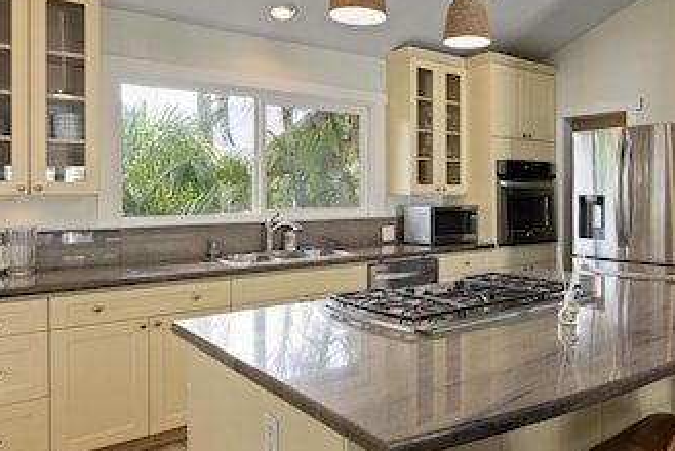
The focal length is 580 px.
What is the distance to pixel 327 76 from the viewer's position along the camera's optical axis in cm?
440

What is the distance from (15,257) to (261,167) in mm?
1517

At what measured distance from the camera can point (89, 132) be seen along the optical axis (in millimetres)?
3385

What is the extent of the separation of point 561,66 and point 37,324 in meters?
4.21

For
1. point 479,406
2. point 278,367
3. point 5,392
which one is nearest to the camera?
point 479,406

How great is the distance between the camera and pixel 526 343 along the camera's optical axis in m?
1.49

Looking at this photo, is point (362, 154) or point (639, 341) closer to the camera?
point (639, 341)

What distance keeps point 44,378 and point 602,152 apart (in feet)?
11.3

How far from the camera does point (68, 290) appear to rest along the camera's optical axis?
9.86ft

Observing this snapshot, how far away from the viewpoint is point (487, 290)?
209cm

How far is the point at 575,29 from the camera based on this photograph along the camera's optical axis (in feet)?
14.9

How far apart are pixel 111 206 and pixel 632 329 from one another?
9.98 ft

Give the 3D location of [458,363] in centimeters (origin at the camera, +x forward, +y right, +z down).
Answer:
(136, 30, 33)

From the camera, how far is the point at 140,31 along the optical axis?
377cm

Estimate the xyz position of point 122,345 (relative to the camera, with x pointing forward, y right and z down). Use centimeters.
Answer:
(315, -102, 59)

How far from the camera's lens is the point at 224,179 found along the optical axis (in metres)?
4.15

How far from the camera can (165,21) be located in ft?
12.6

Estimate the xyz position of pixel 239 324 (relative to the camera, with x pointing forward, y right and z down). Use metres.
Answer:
(1.86, -0.28, 0.30)

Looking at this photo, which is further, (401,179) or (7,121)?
(401,179)

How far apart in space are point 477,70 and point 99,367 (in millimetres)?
3362

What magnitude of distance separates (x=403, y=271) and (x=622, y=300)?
6.75 feet

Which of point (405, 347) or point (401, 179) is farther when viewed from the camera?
point (401, 179)

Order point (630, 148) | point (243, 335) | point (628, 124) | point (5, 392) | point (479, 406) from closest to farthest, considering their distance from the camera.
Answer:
point (479, 406) → point (243, 335) → point (5, 392) → point (630, 148) → point (628, 124)
